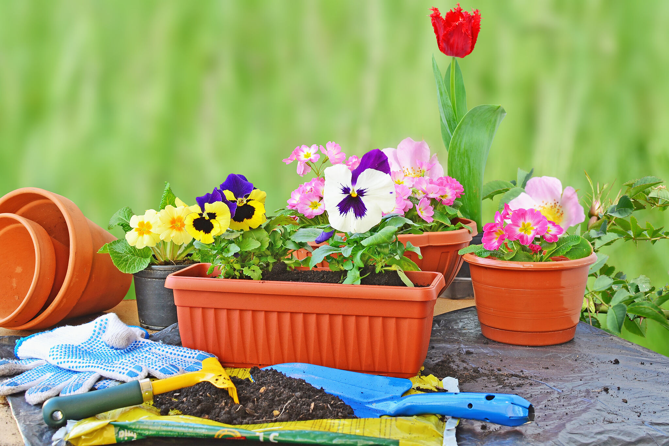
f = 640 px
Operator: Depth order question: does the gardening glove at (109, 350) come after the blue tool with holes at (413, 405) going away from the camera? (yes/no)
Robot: yes
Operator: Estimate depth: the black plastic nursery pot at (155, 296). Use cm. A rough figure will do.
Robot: roughly 87 cm
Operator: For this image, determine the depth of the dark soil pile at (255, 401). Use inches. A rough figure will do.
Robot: roughly 24 in
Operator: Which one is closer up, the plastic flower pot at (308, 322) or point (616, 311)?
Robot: the plastic flower pot at (308, 322)
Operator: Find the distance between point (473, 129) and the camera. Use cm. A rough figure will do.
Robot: roughly 91 cm
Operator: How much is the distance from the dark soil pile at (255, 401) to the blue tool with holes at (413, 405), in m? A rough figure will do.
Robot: roughly 0.15 m
